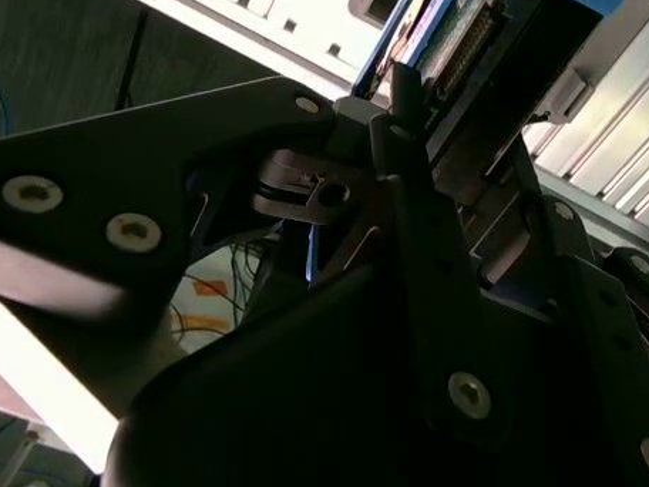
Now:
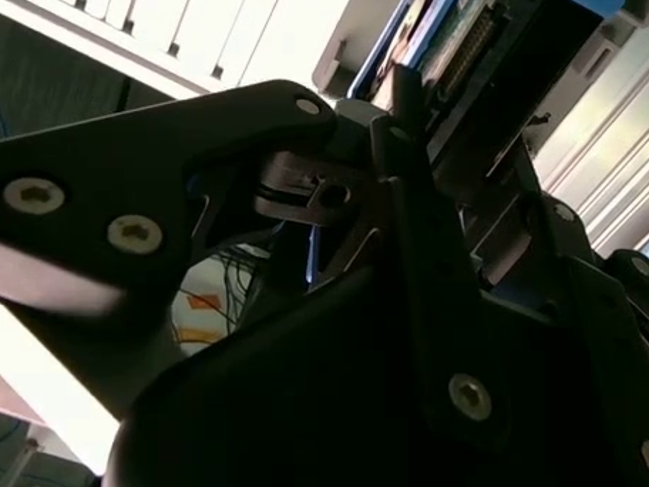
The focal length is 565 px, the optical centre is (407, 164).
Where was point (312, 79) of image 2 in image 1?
[348, 7]
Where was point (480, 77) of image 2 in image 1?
moved
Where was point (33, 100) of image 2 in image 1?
[34, 78]
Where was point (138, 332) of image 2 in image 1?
on the gripper
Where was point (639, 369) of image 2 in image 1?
on the gripper
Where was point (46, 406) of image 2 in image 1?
on the gripper
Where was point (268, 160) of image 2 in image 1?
on the gripper
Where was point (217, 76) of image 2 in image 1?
[243, 4]
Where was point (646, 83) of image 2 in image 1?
out of view
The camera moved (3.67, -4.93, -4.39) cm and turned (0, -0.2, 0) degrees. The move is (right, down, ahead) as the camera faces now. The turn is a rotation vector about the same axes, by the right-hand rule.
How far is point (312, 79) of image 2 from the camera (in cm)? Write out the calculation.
Match in image 1: (348, 7)
Lens distortion: small
Corrected for the turn = (348, 7) rotated by (0, 0.2, 0) degrees = (350, 7)
Shift in y = 7 - 79 = -72 px
Pixels from centre = 7 - 164 = -157 px
Depth = (focal length × move down - pixels from centre × move ahead) / shift = (565 × (-4.93) - (-157) × (-4.39)) / (-72) = (-2785.45 - 689.23) / (-72) = -3474.68 / (-72) = 48.3 cm
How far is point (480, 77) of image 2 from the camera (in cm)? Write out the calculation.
Match in image 1: it moved, so can't triangulate
Depth by eye ≈ 13.2 cm
